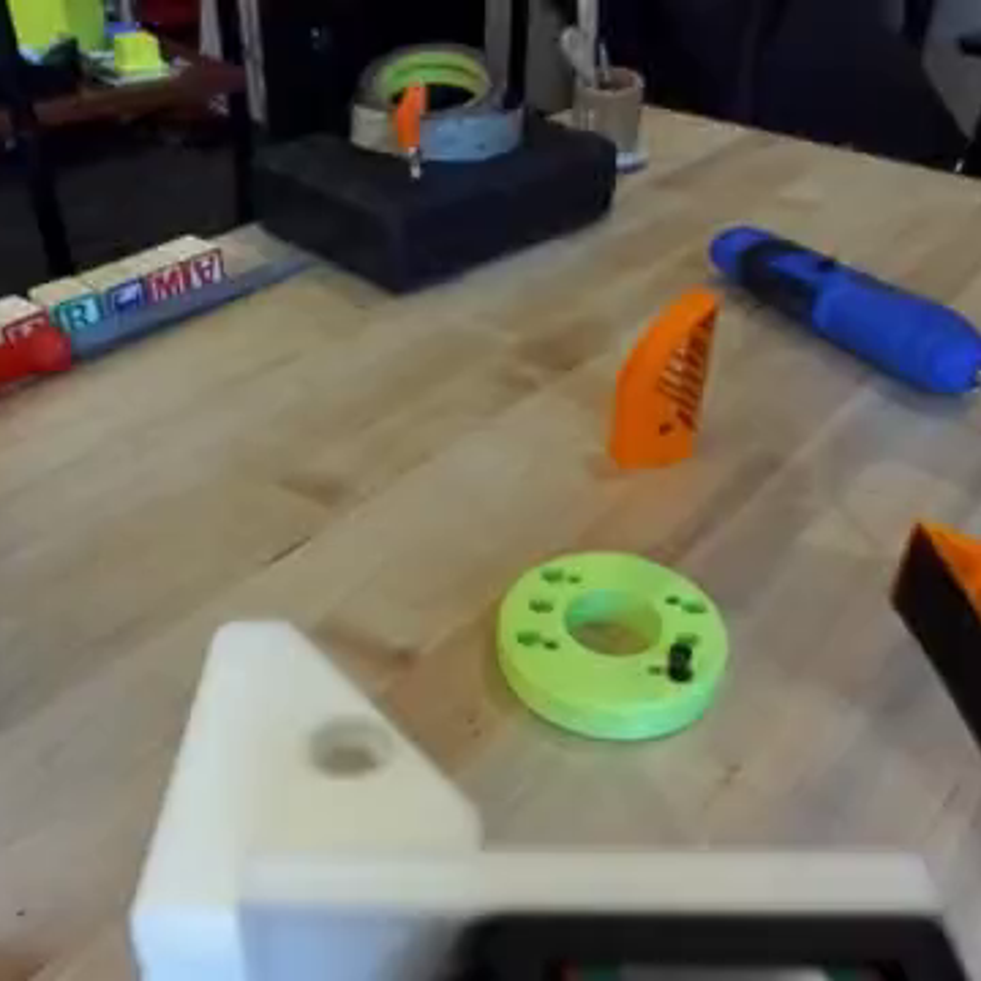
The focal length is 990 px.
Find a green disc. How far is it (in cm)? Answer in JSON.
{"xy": [611, 628], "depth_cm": 40.7}
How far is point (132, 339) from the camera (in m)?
0.61
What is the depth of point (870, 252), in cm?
73.4
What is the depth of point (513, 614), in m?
0.39
